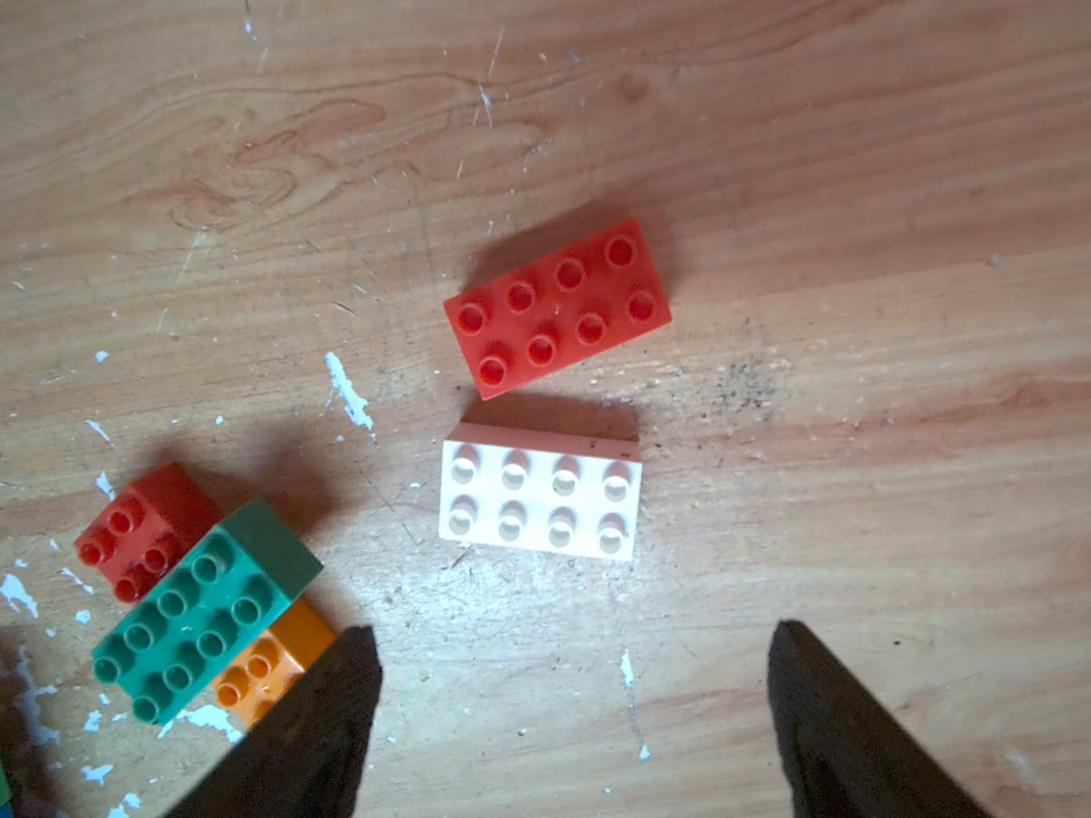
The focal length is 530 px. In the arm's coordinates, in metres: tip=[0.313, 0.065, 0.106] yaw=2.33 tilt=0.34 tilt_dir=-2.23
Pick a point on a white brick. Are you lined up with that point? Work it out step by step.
White brick: at (540, 500)
Spot straight below the gripper: (594, 490)
Offset right in the picture ≈ -0.018 m
Offset up in the picture ≈ -0.004 m
Picture right, in the arm's axes = (cos(yaw), sin(yaw)) = (cos(2.33), sin(2.33)) = (-0.688, 0.725)
Picture up, in the arm's axes = (-sin(yaw), cos(yaw)) = (-0.725, -0.688)
Move = offset right · picture right + offset up · picture up = -0.018 · (-0.688, 0.725) + (-0.004) · (-0.725, -0.688) = (0.015, -0.010) m
Goal = tip + move = (0.313, 0.065) + (0.015, -0.010) = (0.328, 0.055) m
Length of the move = √(0.015² + (-0.010)²) = 0.018 m
Lined up (within 0.02 m)? 0.018 < 0.02, so yes
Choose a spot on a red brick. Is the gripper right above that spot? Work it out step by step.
Red brick: at (558, 308)
Spot straight below the gripper: (594, 490)
Offset right in the picture ≈ -0.012 m
Offset up in the picture ≈ 0.054 m
Picture right, in the arm's axes = (cos(yaw), sin(yaw)) = (cos(2.33), sin(2.33)) = (-0.688, 0.725)
Picture up, in the arm's axes = (-sin(yaw), cos(yaw)) = (-0.725, -0.688)
Move = offset right · picture right + offset up · picture up = -0.012 · (-0.688, 0.725) + 0.054 · (-0.725, -0.688) = (-0.031, -0.046) m
Goal = tip + move = (0.313, 0.065) + (-0.031, -0.046) = (0.282, 0.019) m
Length of the move = √((-0.031)² + (-0.046)²) = 0.055 m
Lined up (within 0.02 m)? 0.055 ≥ 0.02, so no
